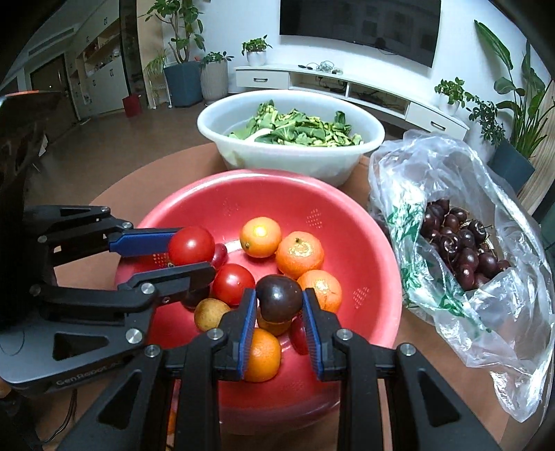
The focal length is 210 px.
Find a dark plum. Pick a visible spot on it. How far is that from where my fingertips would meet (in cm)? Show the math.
Where the fingertips would meet: pixel (280, 298), depth ≈ 12.9 cm
Dark plum: pixel (278, 297), depth ≈ 11.2 cm
Forward = object depth − fingertip depth = 11.2 − 12.9 = -1.7 cm
Right of the fingertips ≈ -0.1 cm
Down from the fingertips ≈ -0.5 cm
Straight-line distance = √(forward² + right² + down²) = √((-1.7)² + (-0.1)² + (-0.5)²) = 1.8 cm
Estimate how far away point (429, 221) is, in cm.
18.1
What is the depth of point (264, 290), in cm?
11.6
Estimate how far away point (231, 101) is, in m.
0.263
